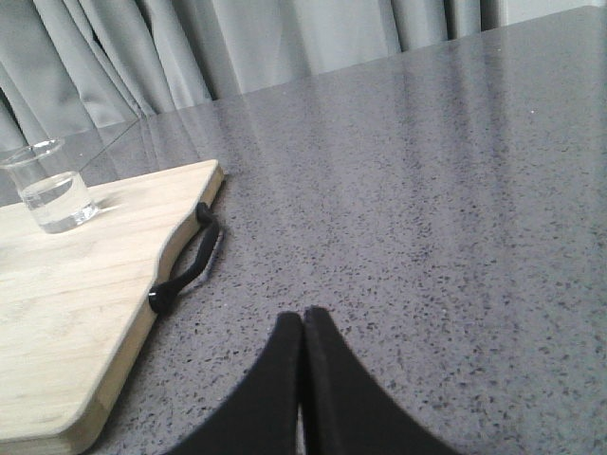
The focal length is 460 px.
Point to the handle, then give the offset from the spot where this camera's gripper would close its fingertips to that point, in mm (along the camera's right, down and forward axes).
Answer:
(204, 252), offset (-64, -10, 168)

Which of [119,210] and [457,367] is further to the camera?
[119,210]

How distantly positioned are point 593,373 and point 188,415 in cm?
15.3

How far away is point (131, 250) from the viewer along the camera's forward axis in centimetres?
29.9

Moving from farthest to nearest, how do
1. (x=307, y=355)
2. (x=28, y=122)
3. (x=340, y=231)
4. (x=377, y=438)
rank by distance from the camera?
1. (x=28, y=122)
2. (x=340, y=231)
3. (x=307, y=355)
4. (x=377, y=438)

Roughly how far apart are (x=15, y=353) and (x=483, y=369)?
218mm

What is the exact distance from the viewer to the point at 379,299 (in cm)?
22.4

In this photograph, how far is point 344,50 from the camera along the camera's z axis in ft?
2.270

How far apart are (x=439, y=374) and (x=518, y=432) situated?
33mm

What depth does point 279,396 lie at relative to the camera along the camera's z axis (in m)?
0.076

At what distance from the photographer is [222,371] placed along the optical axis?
20.8cm

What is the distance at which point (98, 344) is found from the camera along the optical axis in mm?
220

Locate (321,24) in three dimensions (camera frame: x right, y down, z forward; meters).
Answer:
(0.021, -0.281, 0.679)

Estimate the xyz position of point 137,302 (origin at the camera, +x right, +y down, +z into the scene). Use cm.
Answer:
(-8.8, 4.5, 24.3)

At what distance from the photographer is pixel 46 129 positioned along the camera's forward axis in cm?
75.9

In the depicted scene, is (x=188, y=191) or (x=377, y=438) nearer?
(x=377, y=438)

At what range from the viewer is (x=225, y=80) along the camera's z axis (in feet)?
2.375

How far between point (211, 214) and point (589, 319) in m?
0.236
